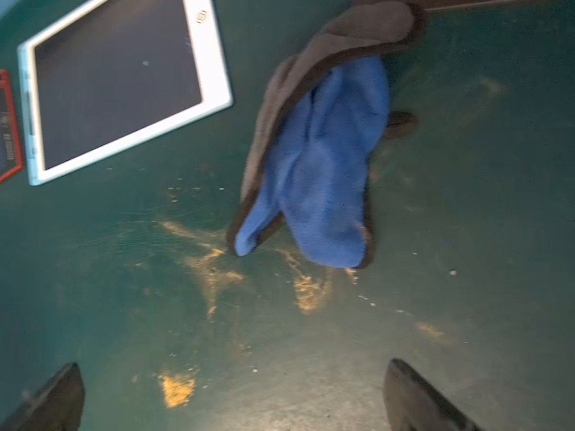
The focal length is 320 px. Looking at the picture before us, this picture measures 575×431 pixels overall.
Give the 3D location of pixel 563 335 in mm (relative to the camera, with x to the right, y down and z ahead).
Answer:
(175, 72, 254)

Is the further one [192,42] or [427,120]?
[192,42]

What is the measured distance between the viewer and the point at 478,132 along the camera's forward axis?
0.269 metres

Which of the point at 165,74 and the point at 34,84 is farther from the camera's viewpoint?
the point at 34,84

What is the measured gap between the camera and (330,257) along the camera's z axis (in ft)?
0.838

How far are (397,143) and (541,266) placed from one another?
0.397 feet

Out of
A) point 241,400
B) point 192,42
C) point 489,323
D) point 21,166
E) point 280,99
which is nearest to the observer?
point 280,99

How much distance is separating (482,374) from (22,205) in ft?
1.636

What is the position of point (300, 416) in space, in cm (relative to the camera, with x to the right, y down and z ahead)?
(0.8, 15.5, 28.4)

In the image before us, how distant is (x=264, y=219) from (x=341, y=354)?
0.391 feet

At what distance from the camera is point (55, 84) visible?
36.0 cm

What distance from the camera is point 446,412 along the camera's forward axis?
0.083m

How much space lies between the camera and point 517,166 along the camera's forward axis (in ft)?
0.866

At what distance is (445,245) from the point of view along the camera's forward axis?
27.0cm

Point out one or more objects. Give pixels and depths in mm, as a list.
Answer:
- cloth (324, 150): 239 mm

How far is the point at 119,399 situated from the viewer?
1.047 feet

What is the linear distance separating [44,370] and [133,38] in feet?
1.239

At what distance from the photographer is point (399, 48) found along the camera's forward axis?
0.248 meters
